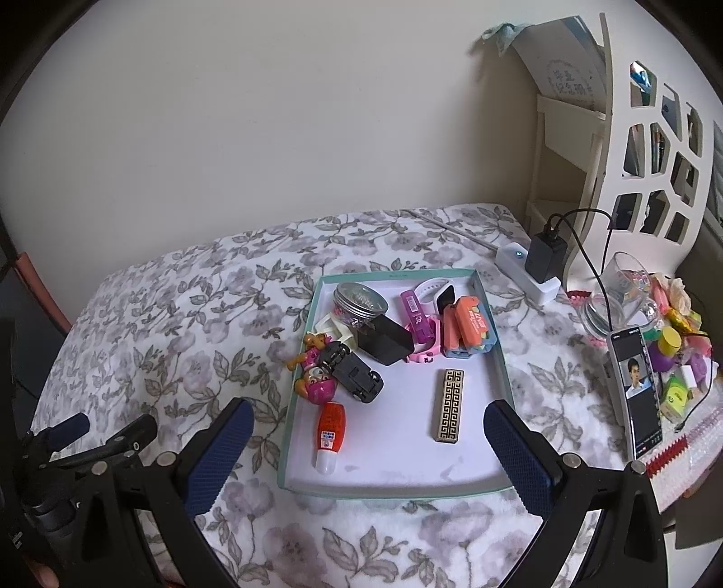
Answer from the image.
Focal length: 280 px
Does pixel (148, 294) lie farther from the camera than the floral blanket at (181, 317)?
yes

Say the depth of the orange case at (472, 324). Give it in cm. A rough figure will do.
30 centimetres or so.

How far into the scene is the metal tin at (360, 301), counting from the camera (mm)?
Looks like 334 millimetres.

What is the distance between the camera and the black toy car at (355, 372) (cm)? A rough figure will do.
Roughly 29 centimetres.

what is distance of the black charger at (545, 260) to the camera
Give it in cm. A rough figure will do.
32 centimetres, roughly.

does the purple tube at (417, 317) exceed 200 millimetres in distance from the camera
yes

